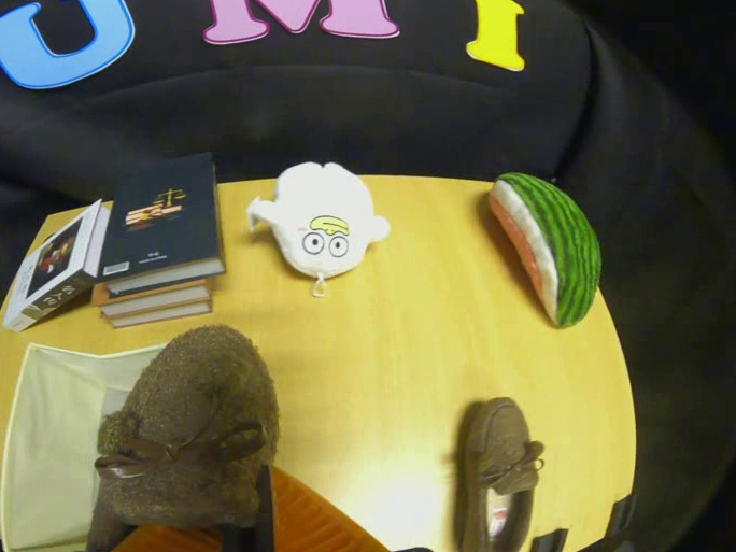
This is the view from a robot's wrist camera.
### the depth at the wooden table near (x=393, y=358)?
About 45.1 cm.

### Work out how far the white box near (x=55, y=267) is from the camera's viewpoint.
It's 38.1 cm away.

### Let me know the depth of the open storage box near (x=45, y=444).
The depth is 19.7 cm.

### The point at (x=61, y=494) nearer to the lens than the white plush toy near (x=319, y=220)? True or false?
true

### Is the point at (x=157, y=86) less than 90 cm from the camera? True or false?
true

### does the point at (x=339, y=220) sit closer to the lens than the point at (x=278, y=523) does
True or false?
false

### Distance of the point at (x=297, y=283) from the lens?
51.6 cm, roughly.

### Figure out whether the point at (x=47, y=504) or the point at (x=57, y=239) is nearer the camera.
The point at (x=47, y=504) is the nearer one.

